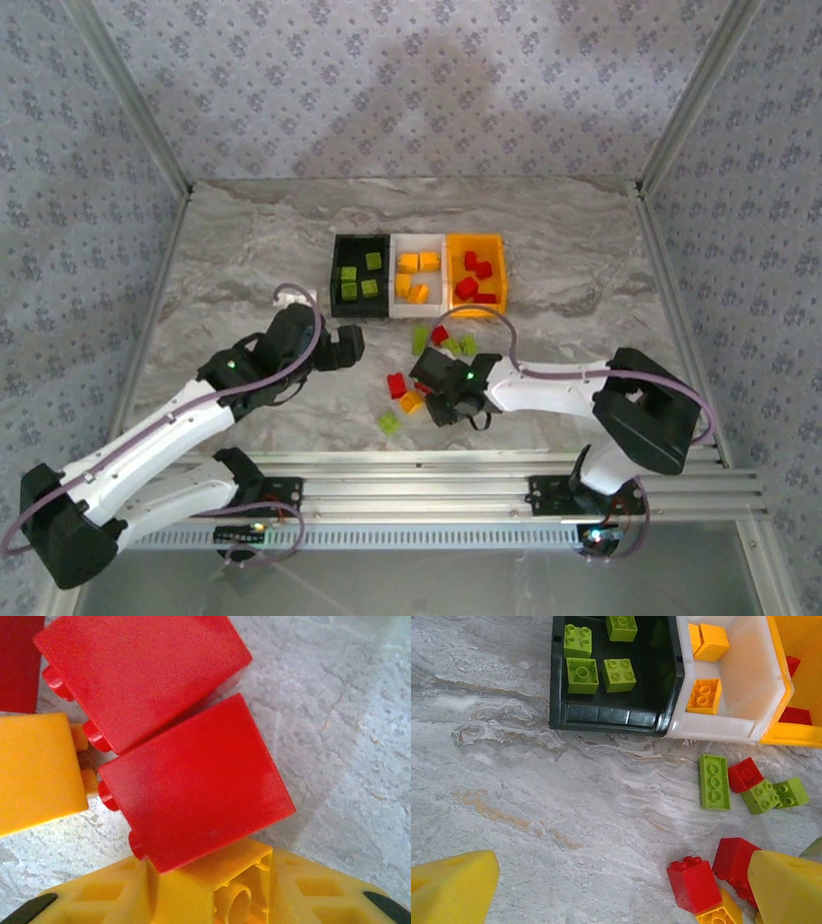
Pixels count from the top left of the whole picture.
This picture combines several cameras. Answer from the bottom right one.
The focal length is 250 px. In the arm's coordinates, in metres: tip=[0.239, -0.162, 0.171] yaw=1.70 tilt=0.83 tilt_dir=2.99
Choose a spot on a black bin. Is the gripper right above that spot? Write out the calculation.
Black bin: pixel (604, 719)
Going straight down, the gripper lands at: (573, 860)
Error right in the image: about 0.017 m
Error up in the image: about 0.131 m
Image right, in the arm's axes = (cos(yaw), sin(yaw)) = (cos(1.70), sin(1.70)) = (-0.129, 0.992)
Image up, in the arm's axes = (-sin(yaw), cos(yaw)) = (-0.992, -0.129)
Move = error right * image right + error up * image up = 0.017 * (-0.129, 0.992) + 0.131 * (-0.992, -0.129) = (-0.132, 0.000) m
New position = tip + move = (0.239, -0.162) + (-0.132, 0.000) = (0.107, -0.162) m
Distance to move = sqrt((-0.132)^2 + 0.000^2) = 0.132 m
Lined up (within 0.02 m)? 0.132 >= 0.02, so no
